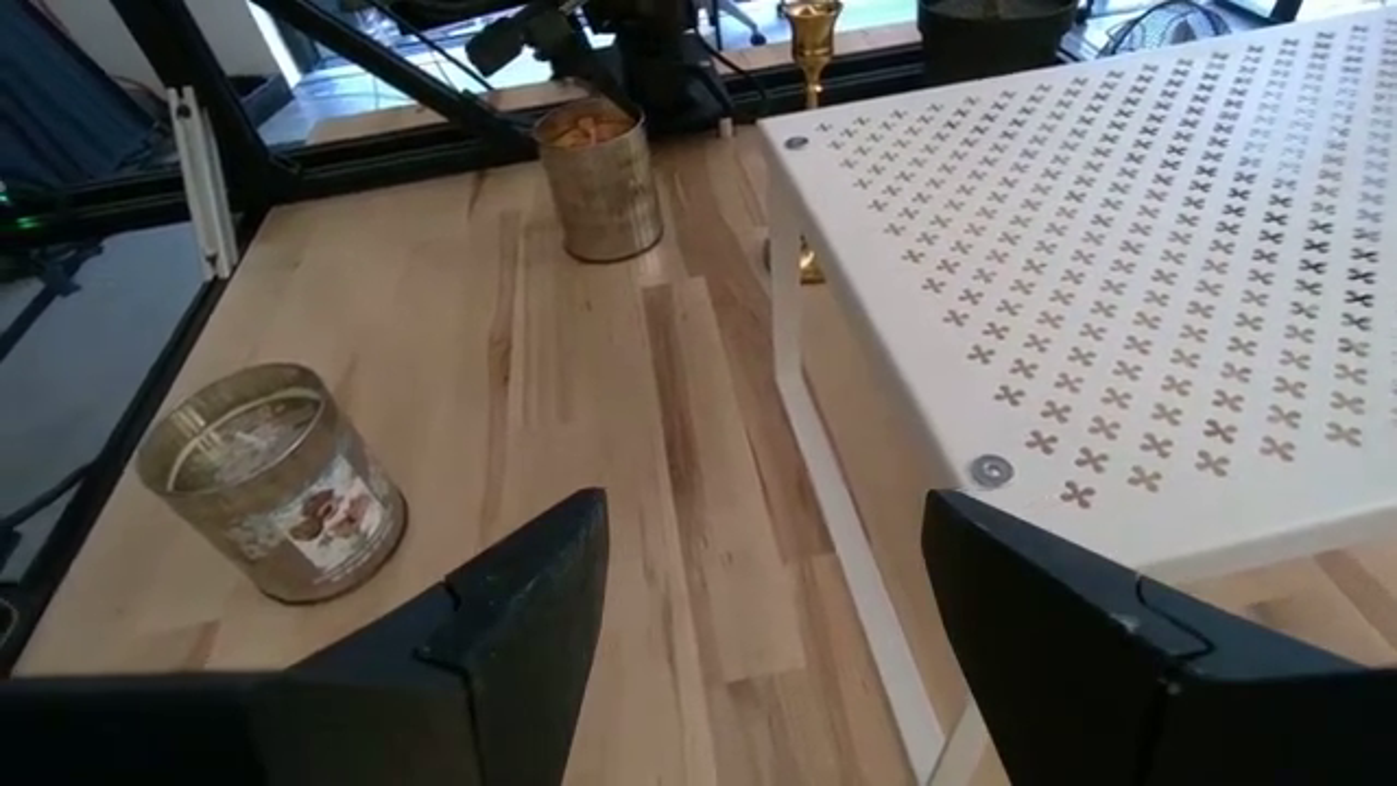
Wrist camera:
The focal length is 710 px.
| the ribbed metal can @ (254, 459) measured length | 113 mm |
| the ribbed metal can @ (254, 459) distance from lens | 310 mm |
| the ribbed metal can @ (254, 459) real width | 74 mm |
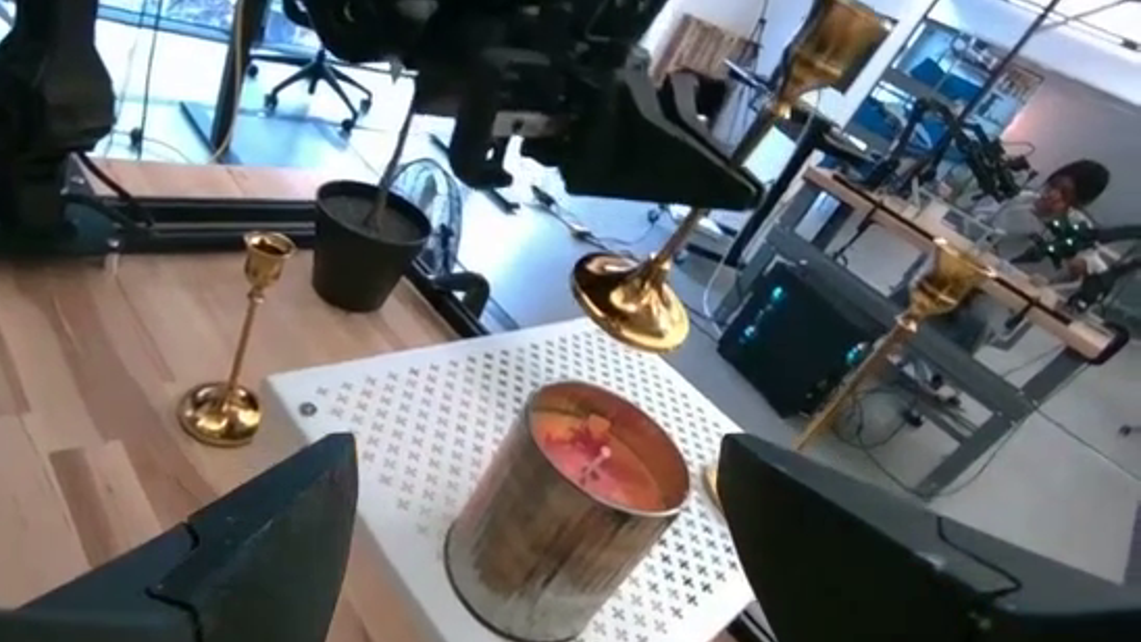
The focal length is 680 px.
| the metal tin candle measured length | 114 mm |
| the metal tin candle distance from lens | 246 mm |
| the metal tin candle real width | 68 mm |
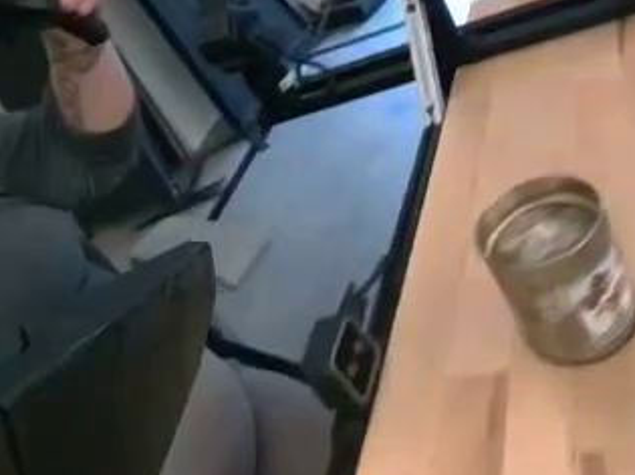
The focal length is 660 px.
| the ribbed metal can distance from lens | 392 mm |
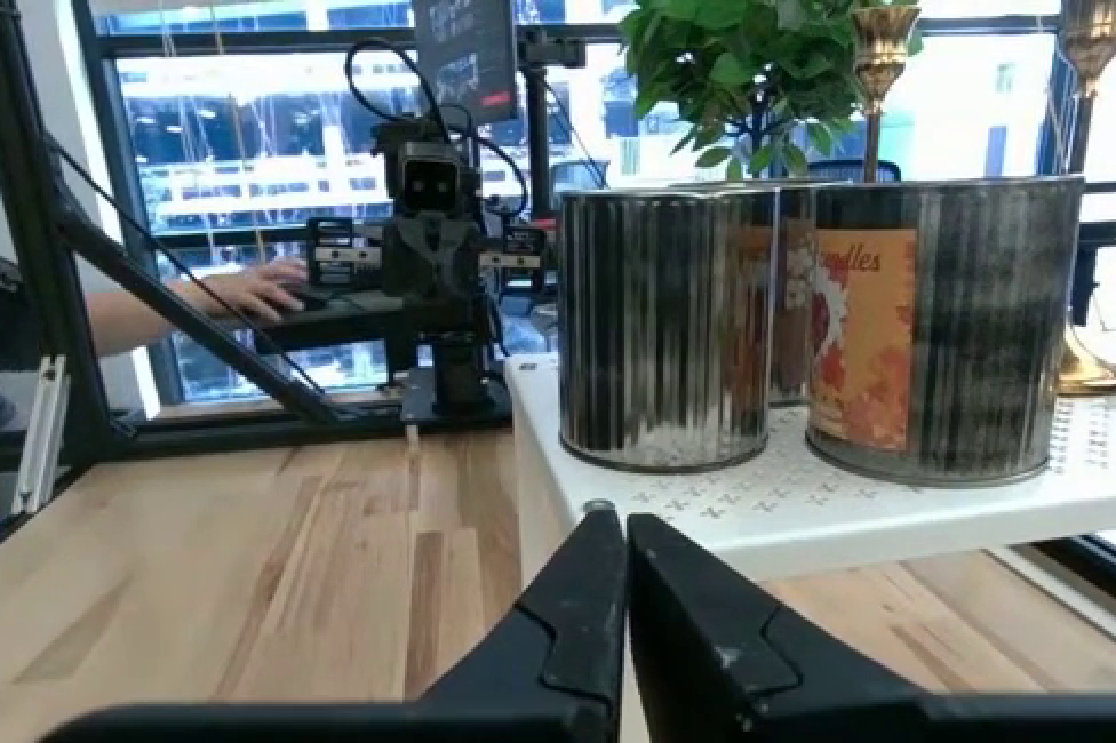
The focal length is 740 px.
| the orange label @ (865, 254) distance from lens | 220 mm |
